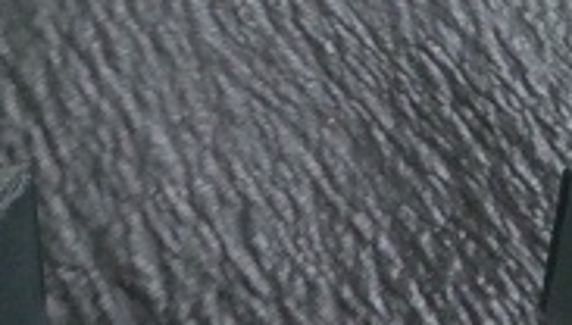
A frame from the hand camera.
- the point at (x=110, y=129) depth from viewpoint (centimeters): 16.1
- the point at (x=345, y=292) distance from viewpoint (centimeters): 15.6
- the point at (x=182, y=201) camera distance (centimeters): 15.7
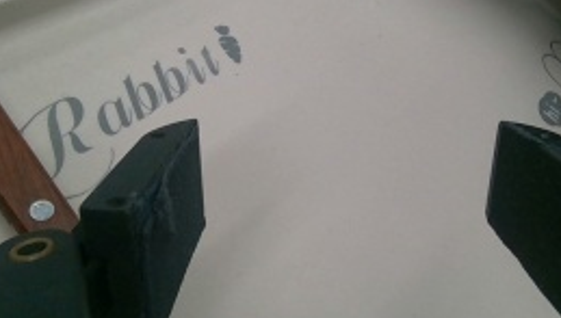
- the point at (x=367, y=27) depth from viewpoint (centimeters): 23.9
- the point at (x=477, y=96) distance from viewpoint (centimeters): 24.4
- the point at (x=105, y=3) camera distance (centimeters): 18.4
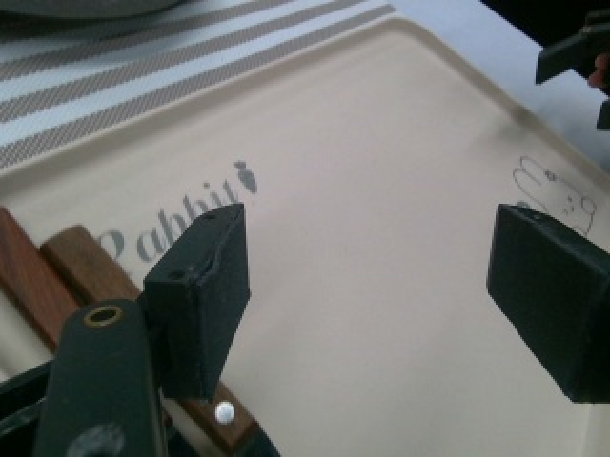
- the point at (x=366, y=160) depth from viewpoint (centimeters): 25.0
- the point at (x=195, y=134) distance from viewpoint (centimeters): 21.4
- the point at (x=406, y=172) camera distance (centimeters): 25.8
